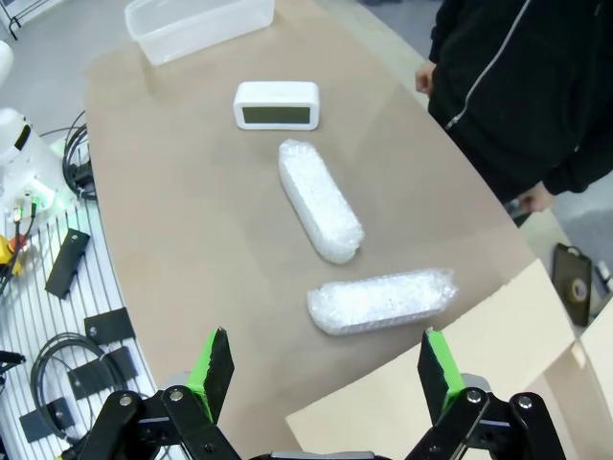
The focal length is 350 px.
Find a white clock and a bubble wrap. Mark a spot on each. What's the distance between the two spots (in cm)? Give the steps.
White clock: at (264, 104), depth ~ 51.0 cm
Bubble wrap: at (330, 224), depth ~ 41.9 cm
Gap in the image plane ~ 21.2 cm
Depth gap = 51.0 - 41.9 = 9.1 cm
Total distance = sqrt(gap in the image plane**2 + depth gap**2) = sqrt(21.2**2 + 9.1**2) = 23.1 cm
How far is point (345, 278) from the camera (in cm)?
47.1
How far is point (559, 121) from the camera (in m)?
0.426
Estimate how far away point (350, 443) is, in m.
0.287
